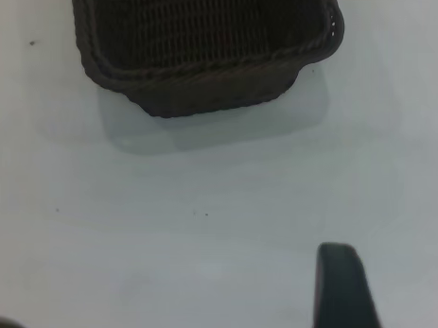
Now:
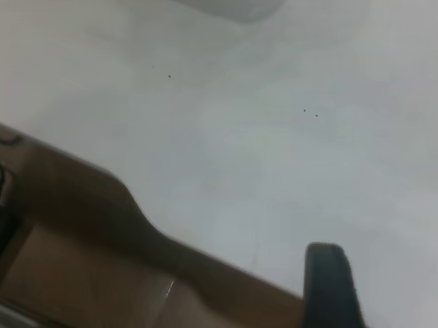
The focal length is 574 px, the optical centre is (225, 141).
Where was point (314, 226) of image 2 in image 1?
[226, 320]
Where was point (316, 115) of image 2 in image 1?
[205, 214]
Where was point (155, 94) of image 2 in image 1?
[46, 229]
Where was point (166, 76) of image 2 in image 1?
[54, 209]
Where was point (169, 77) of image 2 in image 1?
[58, 209]
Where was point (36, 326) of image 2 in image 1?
out of view
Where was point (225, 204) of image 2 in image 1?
[135, 321]
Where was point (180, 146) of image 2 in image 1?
[79, 275]
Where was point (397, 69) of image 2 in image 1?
[268, 158]
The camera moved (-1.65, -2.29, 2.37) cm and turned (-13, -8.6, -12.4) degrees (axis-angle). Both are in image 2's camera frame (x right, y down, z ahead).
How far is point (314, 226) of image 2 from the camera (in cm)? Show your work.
Match in image 1: (226, 320)
Lens distortion: small
Without the rotation = (226, 320) rotated by (13, 8.6, 12.4) degrees = (287, 191)
Shift in y = 191 - 226 = -35 px
Pixels from centre = 191 - 141 = 50 px
Depth = (focal length · move down - pixels from centre · move ahead) / shift = (574 · (-2.29) - 50 · 2.37) / (-35) = (-1314.46 - 118.5) / (-35) = -1432.96 / (-35) = 40.9 cm
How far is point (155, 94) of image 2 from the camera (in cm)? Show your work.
Match in image 1: (46, 229)
Lens distortion: small
Without the rotation = (46, 229) rotated by (13, 8.6, 12.4) degrees = (137, 68)
Shift in y = 68 - 94 = -26 px
Pixels from centre = 68 - 141 = -73 px
Depth = (focal length · move down - pixels from centre · move ahead) / shift = (574 · (-2.29) - (-73) · 2.37) / (-26) = (-1314.46 - (-173.01)) / (-26) = -1141.45 / (-26) = 43.9 cm
